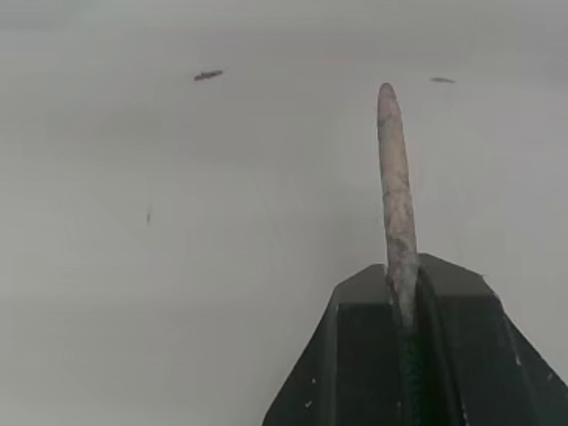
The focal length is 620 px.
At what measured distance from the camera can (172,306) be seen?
4.94 inches

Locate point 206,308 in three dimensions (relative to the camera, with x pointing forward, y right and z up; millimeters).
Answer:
(125, -15, -19)

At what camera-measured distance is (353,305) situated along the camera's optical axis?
79 millimetres

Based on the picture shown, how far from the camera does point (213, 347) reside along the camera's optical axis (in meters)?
0.12

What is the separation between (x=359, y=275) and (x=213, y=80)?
0.09m

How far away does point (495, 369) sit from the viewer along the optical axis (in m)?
0.07

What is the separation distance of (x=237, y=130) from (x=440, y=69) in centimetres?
5.7

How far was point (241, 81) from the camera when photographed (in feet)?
0.53

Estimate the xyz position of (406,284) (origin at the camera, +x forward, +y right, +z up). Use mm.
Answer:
(86, 17, -10)

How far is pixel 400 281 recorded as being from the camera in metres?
0.09

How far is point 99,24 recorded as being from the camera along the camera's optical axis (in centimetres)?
17.9

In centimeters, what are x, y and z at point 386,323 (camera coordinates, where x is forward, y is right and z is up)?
(7.4, 1.3, -1.4)

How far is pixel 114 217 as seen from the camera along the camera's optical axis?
139 mm

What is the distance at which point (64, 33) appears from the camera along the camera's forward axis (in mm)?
178
